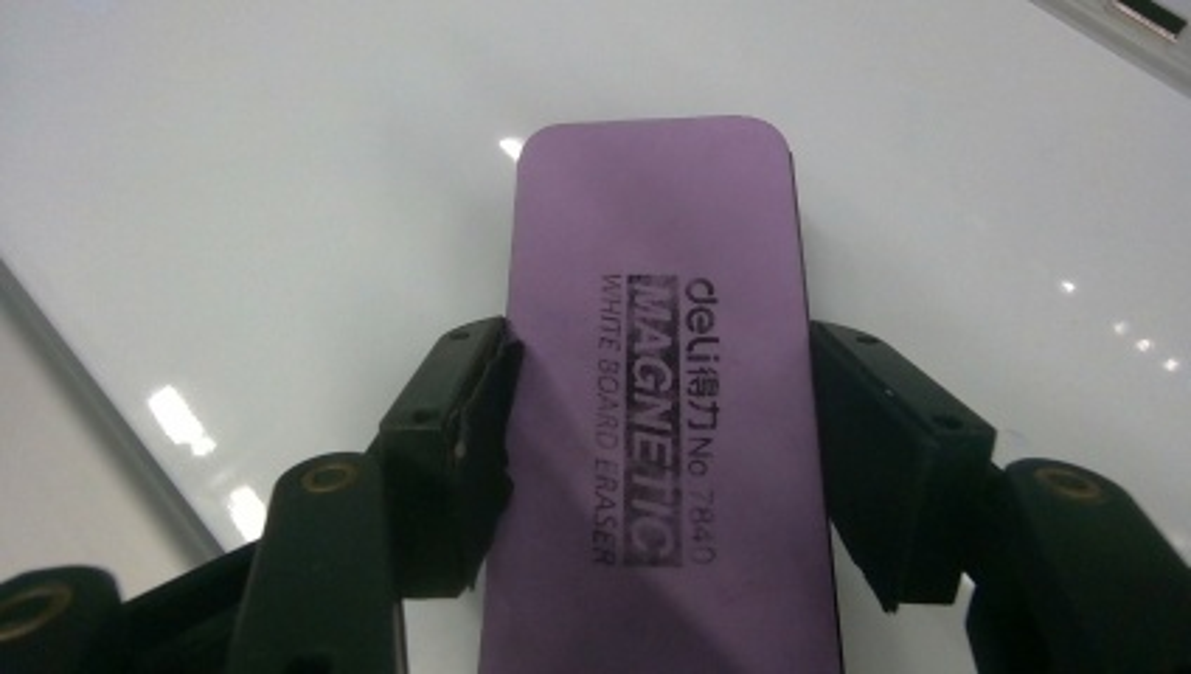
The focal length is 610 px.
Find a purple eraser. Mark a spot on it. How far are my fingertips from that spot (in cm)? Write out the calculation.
Where the fingertips would meet: pixel (642, 372), depth ~ 11.2 cm
Purple eraser: pixel (658, 560), depth ~ 7.9 cm
Forward = object depth - fingertip depth = 7.9 - 11.2 = -3.3 cm
Right of the fingertips ~ 0.0 cm
Down from the fingertips ~ 2.3 cm
Distance = sqrt(forward**2 + right**2 + down**2) = sqrt((-3.3)**2 + 0.0**2 + 2.3**2) = 4.0 cm
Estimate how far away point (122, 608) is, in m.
0.054
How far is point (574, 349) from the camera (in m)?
0.089
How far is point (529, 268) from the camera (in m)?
0.094
